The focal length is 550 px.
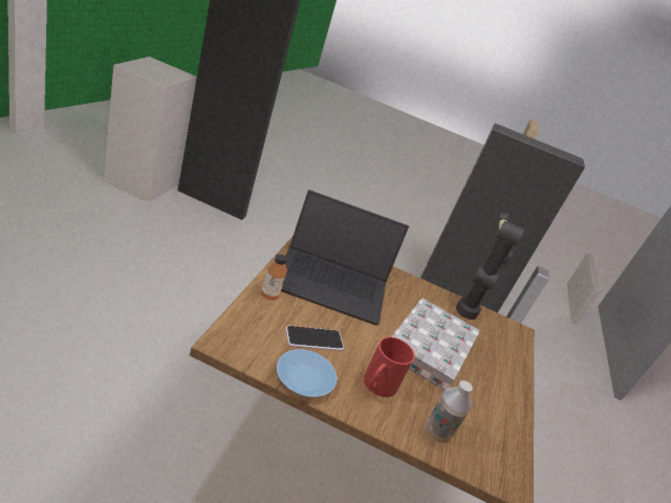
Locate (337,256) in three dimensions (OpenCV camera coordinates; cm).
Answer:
(0.5, 1.4, 168.9)

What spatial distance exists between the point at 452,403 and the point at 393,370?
0.15 meters

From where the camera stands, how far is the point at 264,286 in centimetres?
147.0

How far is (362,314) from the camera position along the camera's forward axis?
5.020ft

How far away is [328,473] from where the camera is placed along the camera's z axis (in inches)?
73.36

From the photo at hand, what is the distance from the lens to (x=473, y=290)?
166.3cm

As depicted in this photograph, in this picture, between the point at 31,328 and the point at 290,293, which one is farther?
the point at 31,328

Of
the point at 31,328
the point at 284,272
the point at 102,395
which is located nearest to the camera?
the point at 284,272

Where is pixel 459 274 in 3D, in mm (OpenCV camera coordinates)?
(591, 107, 2625)

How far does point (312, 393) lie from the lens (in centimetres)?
123.8

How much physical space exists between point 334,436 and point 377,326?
0.67 metres

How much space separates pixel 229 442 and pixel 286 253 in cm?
69.0

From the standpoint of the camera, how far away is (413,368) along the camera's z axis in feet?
4.63

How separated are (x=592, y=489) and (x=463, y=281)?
100.4 cm

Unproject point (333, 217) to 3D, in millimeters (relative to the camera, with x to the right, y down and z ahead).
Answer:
(-5, -102, 1648)

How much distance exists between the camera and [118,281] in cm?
232.2

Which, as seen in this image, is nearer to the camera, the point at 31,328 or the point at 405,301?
the point at 405,301

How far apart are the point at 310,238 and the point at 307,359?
18.33 inches

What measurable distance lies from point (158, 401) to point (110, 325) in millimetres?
407

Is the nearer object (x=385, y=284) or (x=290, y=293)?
(x=290, y=293)

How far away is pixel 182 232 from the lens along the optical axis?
2.75 meters

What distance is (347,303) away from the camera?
155.3cm

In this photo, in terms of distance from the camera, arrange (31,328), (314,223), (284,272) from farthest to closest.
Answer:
(31,328) → (314,223) → (284,272)
